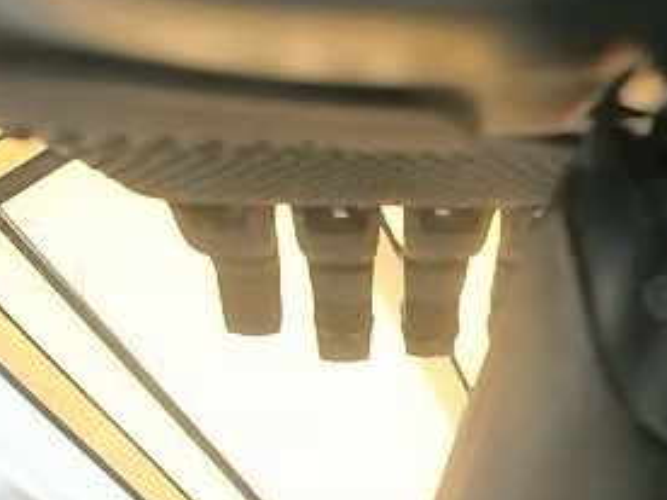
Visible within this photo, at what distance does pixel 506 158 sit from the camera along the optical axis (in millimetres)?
69

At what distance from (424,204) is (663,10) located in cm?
3.5

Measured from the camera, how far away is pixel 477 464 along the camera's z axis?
62 mm

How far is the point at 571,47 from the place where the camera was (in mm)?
54

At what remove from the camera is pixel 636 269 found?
50 millimetres

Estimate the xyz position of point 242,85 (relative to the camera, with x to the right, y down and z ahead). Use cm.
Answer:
(-0.6, -1.2, 6.0)

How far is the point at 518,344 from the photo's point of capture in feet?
0.192

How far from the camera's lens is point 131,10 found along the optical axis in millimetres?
55

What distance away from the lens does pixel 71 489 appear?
0.466m

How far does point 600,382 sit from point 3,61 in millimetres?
49

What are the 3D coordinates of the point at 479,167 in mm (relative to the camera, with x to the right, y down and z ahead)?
(14, -8, 74)

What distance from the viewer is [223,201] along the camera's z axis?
0.091 metres

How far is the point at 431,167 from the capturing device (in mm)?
75

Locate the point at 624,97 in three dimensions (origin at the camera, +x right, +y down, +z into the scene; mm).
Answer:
(22, -11, 57)

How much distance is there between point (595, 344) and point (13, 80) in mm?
47
